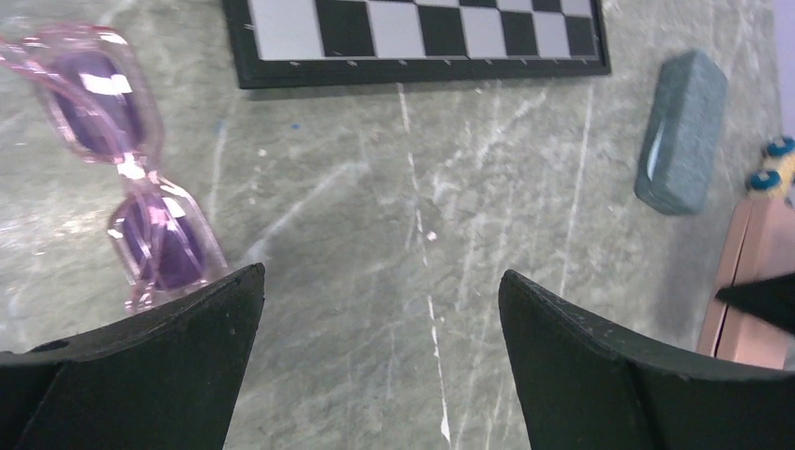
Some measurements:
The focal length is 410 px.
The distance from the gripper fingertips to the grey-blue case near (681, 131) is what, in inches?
14.9 inches.

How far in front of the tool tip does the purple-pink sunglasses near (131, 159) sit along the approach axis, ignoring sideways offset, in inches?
2.9 inches.

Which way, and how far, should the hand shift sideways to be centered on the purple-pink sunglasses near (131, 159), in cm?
Left by 12.9 centimetres.

